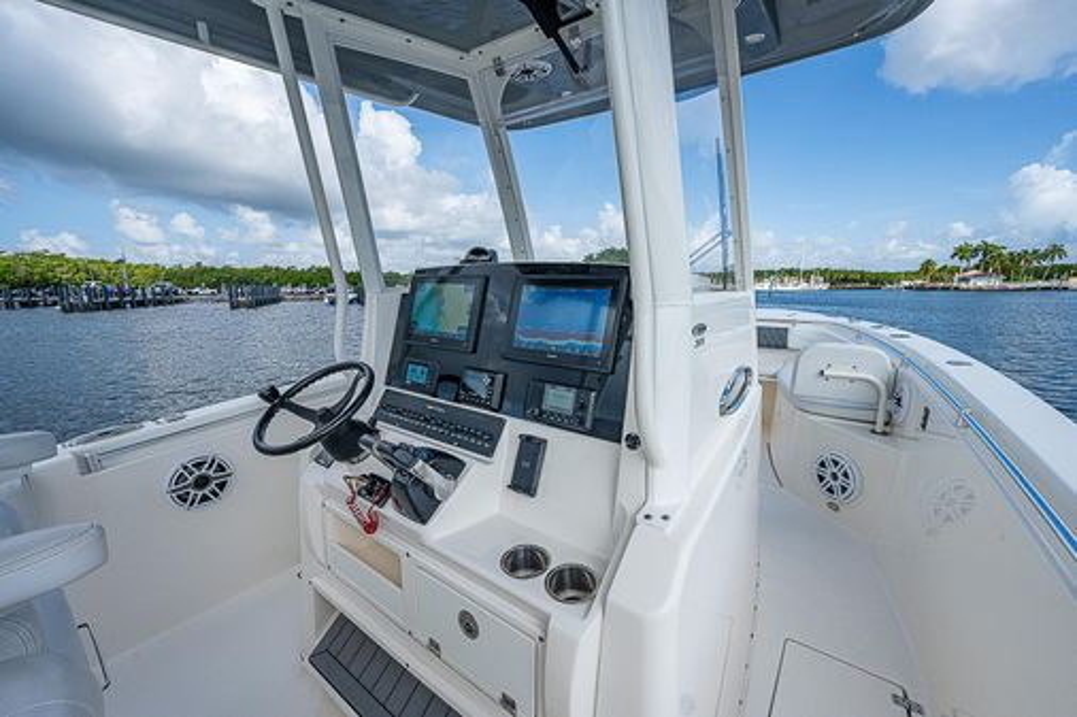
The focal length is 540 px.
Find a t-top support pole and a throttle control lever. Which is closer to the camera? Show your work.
T-top support pole: pixel (343, 152), depth ≈ 203.4 cm
Throttle control lever: pixel (409, 464), depth ≈ 140.0 cm
Comparison: 140.0 < 203.4
Answer: throttle control lever
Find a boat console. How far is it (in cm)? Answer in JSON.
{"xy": [475, 479], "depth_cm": 147.3}
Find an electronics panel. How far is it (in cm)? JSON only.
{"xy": [520, 343], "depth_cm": 160.2}
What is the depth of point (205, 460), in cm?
200.0
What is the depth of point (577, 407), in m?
1.443
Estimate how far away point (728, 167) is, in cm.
190.1
